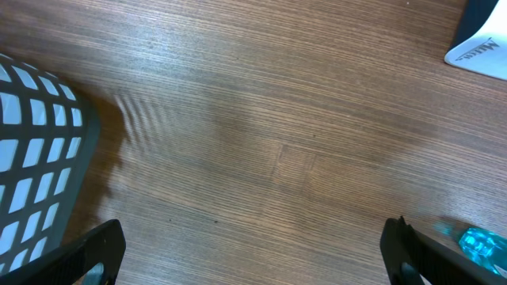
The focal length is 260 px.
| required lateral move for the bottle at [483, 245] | Right. |
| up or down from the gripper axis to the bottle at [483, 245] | Down. |
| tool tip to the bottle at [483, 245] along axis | 10.8 centimetres. |
